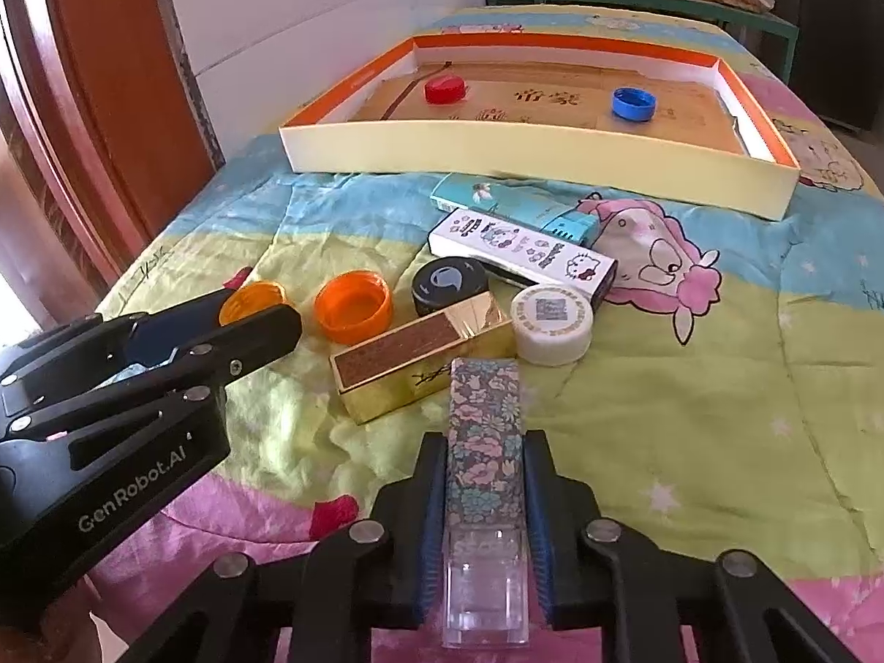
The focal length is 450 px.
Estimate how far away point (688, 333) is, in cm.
15.8
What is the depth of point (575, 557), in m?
0.070
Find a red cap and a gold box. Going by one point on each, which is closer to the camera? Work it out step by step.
Red cap: pixel (444, 90), depth ~ 29.2 cm
Gold box: pixel (383, 373), depth ~ 13.5 cm
Depths: 13.5 < 29.2
Closer to the camera: gold box
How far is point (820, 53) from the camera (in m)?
1.313
